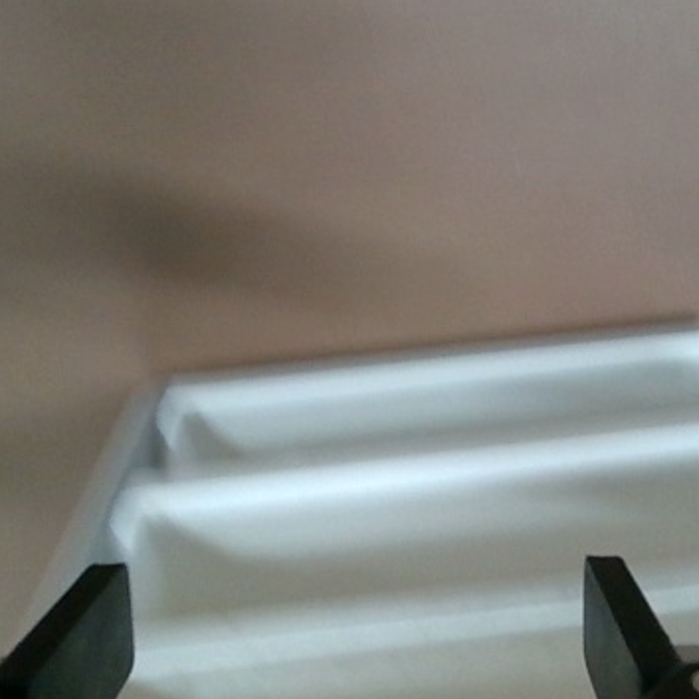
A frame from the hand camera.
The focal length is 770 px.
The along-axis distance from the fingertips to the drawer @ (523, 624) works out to 0.06 m.
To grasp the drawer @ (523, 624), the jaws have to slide right.
